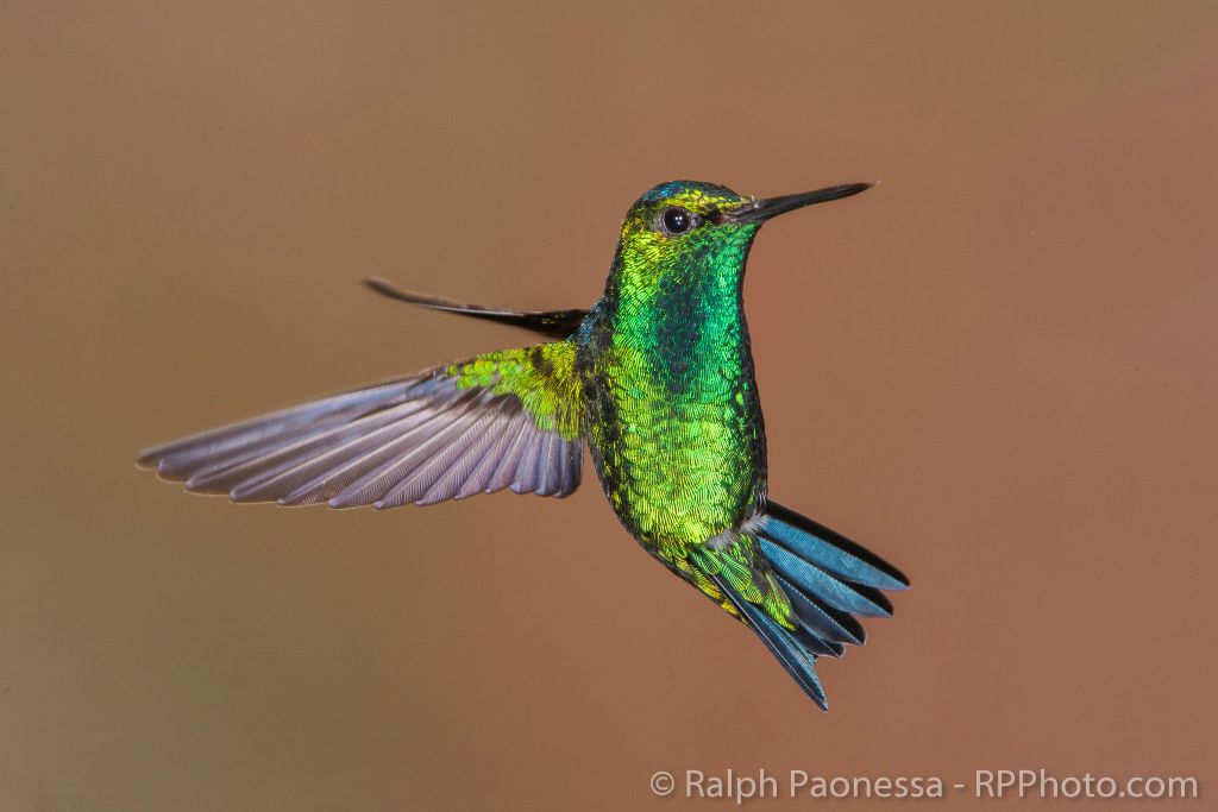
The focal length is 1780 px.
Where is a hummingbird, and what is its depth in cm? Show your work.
Location: (607, 406)
Edge pixels: (150, 448), (905, 581)
Apparent size = sqrt((905 - 150)^2 + (581 - 448)^2) = 767 px
True size: about 8.2 cm
Distance from the camera = focal length * true size / apparent size = 1780 * 8.2 / 767 = 19.0 cm
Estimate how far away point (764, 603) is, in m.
0.192
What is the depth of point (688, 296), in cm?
18.2
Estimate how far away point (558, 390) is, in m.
0.205
